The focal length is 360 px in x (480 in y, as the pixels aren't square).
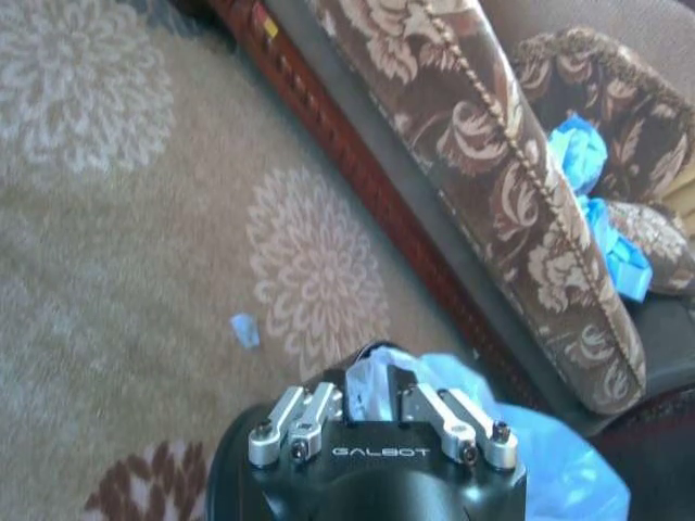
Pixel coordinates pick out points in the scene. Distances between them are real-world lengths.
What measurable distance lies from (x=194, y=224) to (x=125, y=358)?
0.209 meters

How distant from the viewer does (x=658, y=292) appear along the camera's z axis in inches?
45.67

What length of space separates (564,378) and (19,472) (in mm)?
1159

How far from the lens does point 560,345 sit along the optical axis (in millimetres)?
950

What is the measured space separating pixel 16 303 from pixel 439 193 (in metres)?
0.705

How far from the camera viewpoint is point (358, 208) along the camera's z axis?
1.022 metres

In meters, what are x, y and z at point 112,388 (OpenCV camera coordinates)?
(-0.304, 0.118, 0.444)

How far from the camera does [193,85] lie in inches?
28.11

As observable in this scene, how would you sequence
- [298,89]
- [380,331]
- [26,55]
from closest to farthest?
1. [26,55]
2. [298,89]
3. [380,331]

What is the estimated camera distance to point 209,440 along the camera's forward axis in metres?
0.512

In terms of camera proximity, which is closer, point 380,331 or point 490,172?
point 490,172

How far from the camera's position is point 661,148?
53.47 inches

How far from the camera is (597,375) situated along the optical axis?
3.274 ft

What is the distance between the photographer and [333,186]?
964 millimetres

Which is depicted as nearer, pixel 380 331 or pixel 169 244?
pixel 169 244

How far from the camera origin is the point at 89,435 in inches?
16.22

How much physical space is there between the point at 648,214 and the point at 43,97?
1714 millimetres

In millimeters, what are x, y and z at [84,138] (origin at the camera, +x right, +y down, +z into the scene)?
(-398, -140, 521)

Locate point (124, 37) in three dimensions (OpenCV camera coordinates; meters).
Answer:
(-0.409, -0.305, 0.630)

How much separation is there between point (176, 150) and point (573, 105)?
4.166 ft

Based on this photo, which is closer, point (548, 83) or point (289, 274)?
point (289, 274)

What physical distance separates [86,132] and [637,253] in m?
1.389

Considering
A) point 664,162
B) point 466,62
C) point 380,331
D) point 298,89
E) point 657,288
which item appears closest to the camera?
point 466,62
